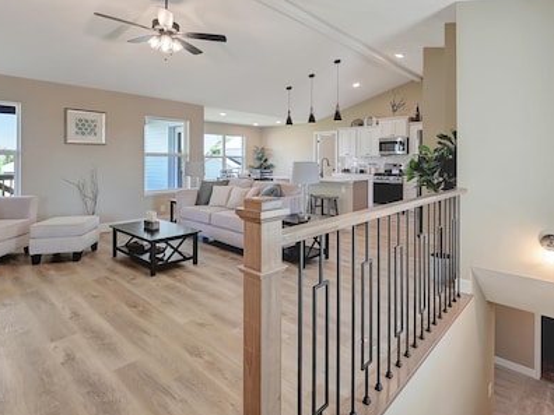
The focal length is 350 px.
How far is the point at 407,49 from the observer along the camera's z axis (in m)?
4.66

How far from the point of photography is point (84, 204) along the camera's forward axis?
6.25 meters

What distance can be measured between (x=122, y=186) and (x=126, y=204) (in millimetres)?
343

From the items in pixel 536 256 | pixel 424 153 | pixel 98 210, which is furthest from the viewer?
pixel 98 210

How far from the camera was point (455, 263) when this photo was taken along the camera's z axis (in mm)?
2966

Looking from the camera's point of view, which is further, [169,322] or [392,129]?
[392,129]

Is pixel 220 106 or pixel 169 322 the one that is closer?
pixel 169 322

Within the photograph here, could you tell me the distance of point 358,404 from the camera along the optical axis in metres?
1.75

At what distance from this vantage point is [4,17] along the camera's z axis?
3.98 meters

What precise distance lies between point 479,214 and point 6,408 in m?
3.36

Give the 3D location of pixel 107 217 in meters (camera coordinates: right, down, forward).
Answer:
(-2.89, 0.12, 6.53)

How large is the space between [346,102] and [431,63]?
406cm

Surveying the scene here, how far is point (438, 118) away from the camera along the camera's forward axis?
14.5ft

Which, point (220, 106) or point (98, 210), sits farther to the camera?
point (220, 106)

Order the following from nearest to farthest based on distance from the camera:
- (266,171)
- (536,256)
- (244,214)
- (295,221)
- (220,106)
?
(244,214)
(536,256)
(295,221)
(220,106)
(266,171)

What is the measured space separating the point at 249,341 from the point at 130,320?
203 cm

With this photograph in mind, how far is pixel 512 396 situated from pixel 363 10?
5.74 metres

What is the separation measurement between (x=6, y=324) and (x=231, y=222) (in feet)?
7.79

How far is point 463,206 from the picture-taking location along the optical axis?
293 centimetres

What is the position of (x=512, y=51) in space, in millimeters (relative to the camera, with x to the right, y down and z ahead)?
(1945, -1289, 2543)

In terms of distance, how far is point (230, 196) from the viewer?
219 inches

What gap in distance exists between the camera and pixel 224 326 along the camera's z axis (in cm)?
275

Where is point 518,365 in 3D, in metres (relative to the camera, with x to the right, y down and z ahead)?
(3.99, 2.57, 5.53)
